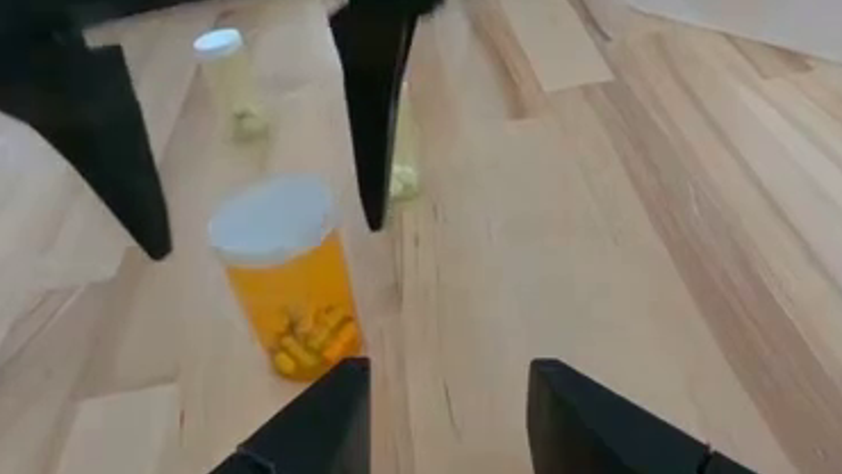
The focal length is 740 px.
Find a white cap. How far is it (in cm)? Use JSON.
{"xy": [269, 224], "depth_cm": 25.0}
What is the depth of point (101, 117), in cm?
23.1
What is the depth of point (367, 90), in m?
0.21
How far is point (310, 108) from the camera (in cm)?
46.4
